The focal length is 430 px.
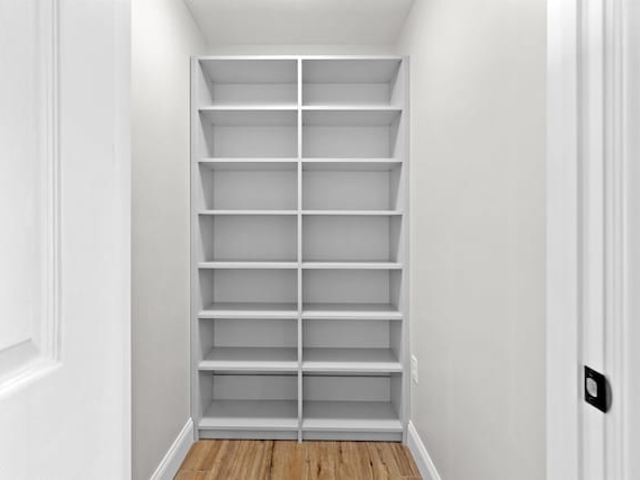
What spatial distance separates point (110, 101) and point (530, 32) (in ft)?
3.37

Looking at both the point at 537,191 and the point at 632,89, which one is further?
the point at 537,191

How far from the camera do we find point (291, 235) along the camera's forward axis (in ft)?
9.54

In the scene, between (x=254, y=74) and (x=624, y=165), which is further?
(x=254, y=74)

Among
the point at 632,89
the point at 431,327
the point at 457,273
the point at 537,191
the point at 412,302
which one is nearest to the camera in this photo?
the point at 632,89

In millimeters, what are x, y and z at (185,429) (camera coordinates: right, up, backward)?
(-721, -1014, -2299)

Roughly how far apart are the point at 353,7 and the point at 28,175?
2.28m

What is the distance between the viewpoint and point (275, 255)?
2908 mm

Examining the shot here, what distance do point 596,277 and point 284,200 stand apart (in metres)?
2.34

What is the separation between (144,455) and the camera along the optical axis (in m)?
1.76

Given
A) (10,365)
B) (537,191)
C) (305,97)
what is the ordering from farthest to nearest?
(305,97), (537,191), (10,365)

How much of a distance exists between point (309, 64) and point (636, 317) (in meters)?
2.36

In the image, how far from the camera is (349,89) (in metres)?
2.90

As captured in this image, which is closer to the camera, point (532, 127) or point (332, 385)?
point (532, 127)

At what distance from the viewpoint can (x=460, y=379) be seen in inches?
64.2

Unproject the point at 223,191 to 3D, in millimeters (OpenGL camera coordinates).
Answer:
(-646, 322, -2877)

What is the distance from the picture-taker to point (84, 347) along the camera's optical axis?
603 mm

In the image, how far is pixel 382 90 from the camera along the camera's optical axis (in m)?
2.89

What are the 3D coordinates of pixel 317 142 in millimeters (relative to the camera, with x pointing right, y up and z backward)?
(-17, 652, -2889)

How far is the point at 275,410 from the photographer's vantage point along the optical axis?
267cm

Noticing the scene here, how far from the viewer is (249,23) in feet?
8.22

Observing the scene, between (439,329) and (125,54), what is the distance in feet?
5.35

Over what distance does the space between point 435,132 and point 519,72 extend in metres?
0.80
